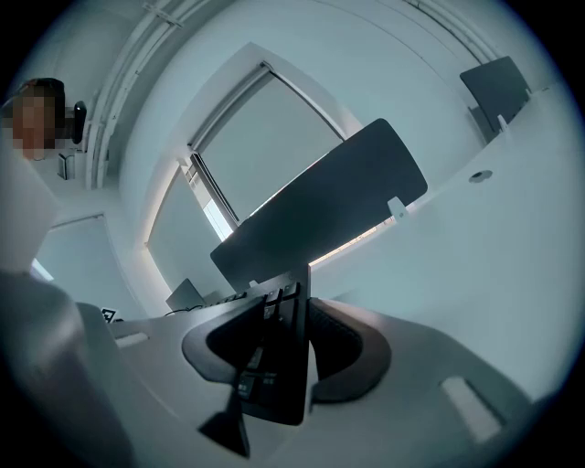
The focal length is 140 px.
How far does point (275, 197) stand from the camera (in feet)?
1.293

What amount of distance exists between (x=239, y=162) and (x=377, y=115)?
666mm

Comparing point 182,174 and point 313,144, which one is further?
point 182,174

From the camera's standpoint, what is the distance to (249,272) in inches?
19.96

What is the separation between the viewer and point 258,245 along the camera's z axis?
18.03 inches

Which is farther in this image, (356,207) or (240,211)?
(240,211)

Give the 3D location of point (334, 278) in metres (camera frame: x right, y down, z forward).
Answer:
(0.093, 0.100, 0.286)

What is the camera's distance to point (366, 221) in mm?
342

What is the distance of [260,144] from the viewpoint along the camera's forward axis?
627 millimetres

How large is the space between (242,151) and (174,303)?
1296mm

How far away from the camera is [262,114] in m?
0.582

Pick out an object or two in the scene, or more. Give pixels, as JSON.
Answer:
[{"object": "keyboard", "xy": [275, 366]}]

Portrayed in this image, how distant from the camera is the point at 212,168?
29.02 inches

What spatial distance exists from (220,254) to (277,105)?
0.765m

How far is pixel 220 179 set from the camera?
0.737m

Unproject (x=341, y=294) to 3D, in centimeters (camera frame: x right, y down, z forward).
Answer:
(8.7, 10.9, 22.1)

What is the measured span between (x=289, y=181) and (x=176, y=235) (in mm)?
977

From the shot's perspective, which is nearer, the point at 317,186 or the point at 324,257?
the point at 317,186
